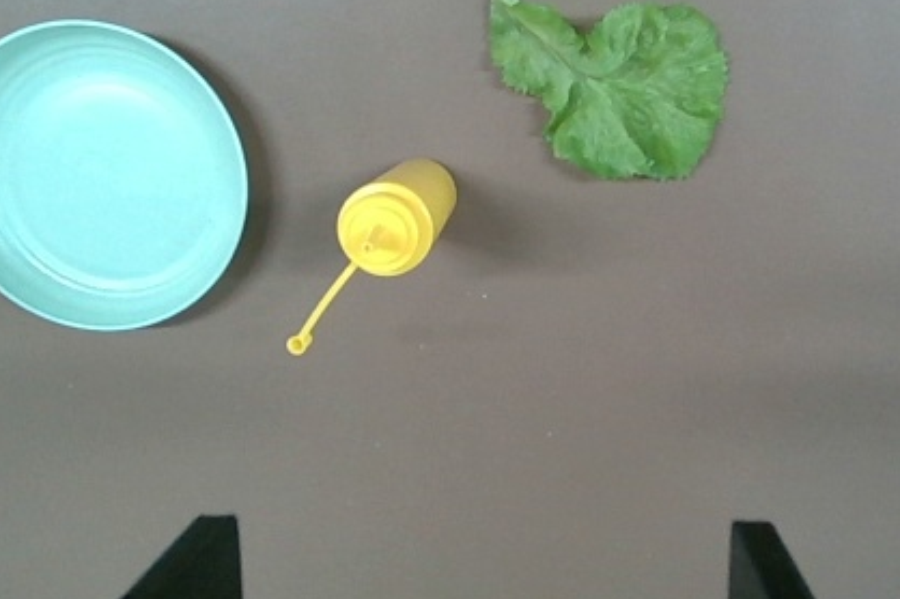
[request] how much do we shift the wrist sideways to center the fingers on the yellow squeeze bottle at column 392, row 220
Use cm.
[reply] Probably 6.1 cm left.
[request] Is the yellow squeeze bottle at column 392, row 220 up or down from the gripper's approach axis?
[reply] Shift up.
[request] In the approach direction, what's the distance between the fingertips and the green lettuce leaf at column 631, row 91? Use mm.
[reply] 381 mm or so.
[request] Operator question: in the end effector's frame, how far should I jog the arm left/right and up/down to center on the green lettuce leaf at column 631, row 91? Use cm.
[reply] Shift 6.8 cm right and 10.8 cm up.
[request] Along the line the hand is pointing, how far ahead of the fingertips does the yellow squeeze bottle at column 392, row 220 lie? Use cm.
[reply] 24.4 cm.
